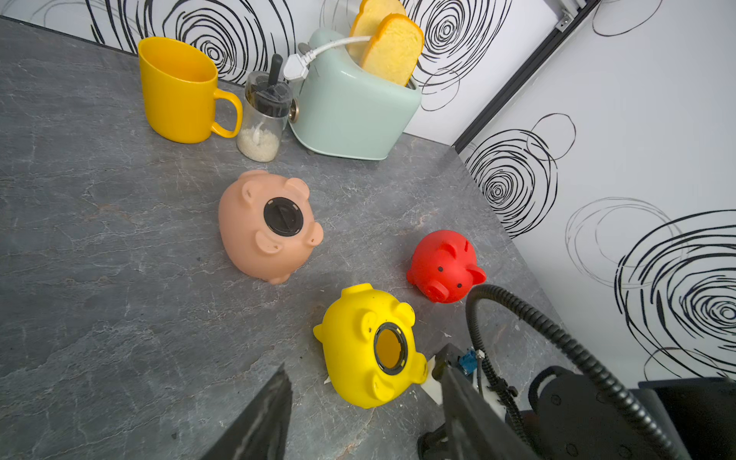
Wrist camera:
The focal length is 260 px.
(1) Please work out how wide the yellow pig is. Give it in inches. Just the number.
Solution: 3.8
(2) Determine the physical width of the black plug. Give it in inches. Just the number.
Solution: 1.7
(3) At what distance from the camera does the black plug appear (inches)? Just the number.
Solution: 11.1
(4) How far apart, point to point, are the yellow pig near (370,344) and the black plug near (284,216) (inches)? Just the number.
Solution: 6.1
